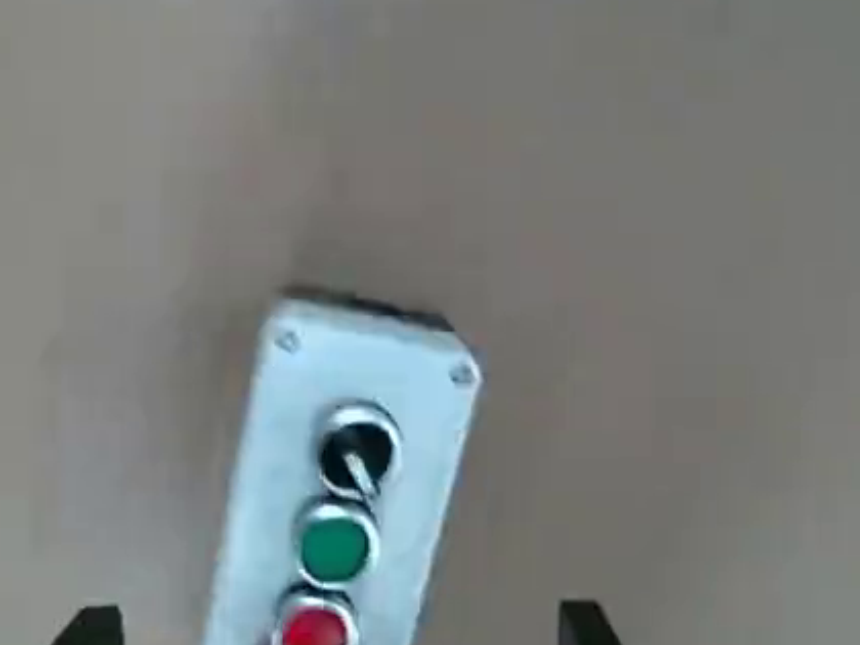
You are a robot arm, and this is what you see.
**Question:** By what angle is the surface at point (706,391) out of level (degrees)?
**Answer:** 0 degrees

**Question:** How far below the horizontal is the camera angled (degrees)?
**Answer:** 75 degrees

